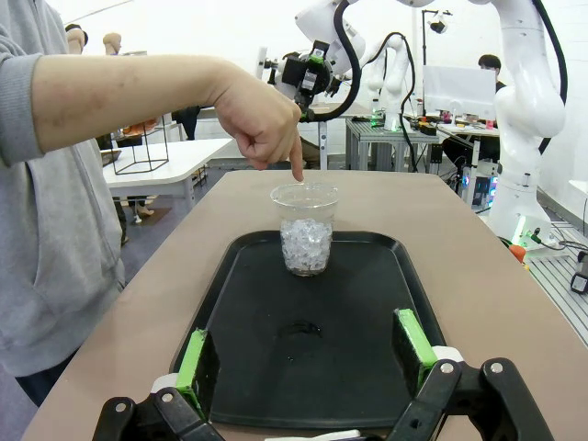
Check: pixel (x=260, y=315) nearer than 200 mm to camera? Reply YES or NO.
NO

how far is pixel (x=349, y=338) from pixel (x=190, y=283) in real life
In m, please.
about 0.228 m

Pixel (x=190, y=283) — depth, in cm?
about 43.6 cm

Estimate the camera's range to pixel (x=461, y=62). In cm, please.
about 300.1 cm

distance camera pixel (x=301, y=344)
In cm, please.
about 33.1 cm

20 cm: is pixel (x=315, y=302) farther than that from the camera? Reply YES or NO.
YES

